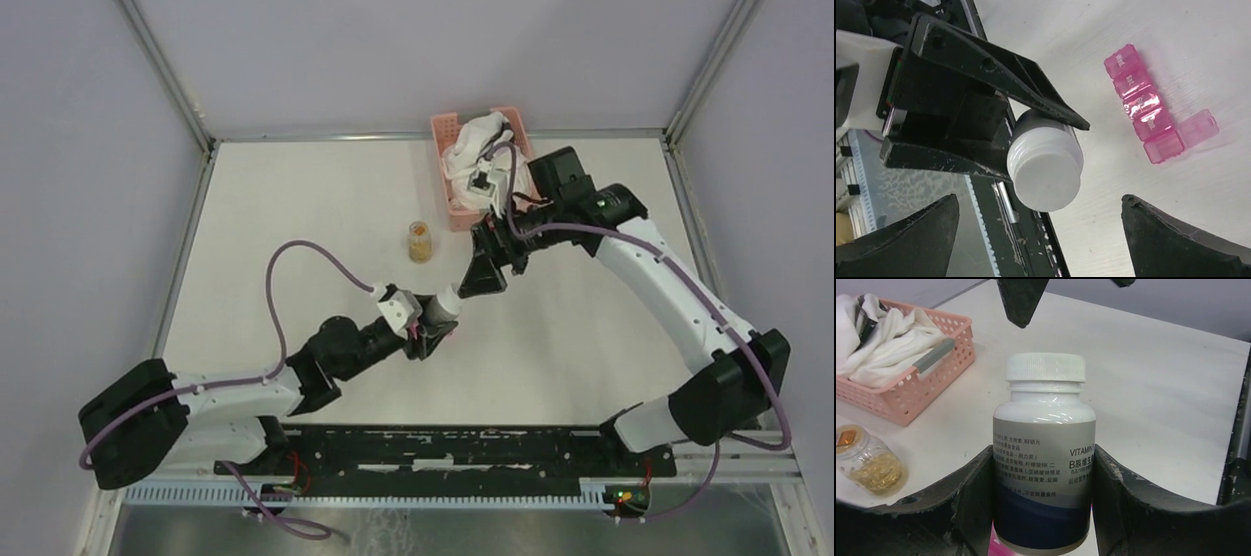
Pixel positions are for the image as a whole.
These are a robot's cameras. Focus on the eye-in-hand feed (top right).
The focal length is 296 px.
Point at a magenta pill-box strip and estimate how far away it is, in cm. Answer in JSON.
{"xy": [1145, 106], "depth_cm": 33.1}
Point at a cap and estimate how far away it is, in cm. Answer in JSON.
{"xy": [1043, 170], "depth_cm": 16.6}
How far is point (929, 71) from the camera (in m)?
0.187
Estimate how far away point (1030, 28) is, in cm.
44.8
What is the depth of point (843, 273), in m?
0.063
